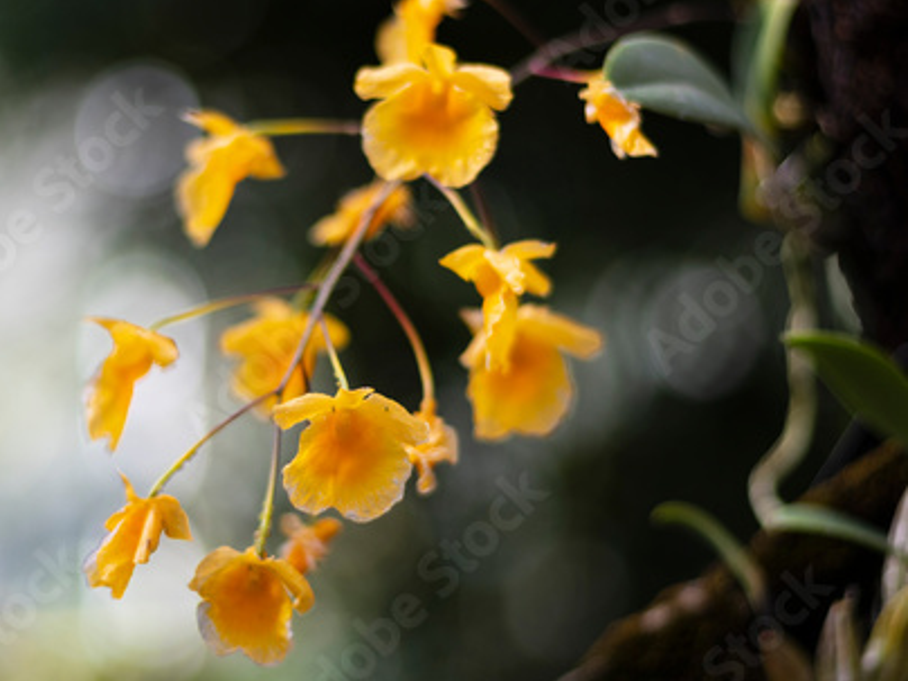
The yellow petal near (527, 374) measures 1.0 in across.
The width across the yellow orchid flower near (432, 117) works out to 1.0 in.
